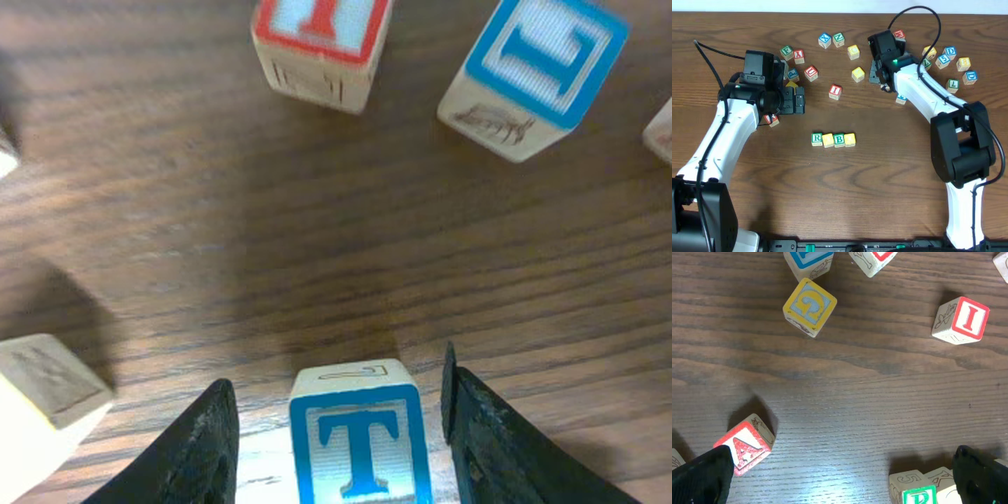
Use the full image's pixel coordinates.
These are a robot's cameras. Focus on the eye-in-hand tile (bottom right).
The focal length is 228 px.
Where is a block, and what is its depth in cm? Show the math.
Location: (744, 444)
Edges: (732, 427), (759, 462)
Size in the image = √((759 − 732)² + (462 − 427)²) = 44 px
Physical size ≈ 3.2 cm
Depth = focal length × physical size / size in the image = 228 × 3.2 / 44 = 16.6 cm
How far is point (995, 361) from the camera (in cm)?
22.9
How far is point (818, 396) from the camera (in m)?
0.200
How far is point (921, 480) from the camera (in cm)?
19.8
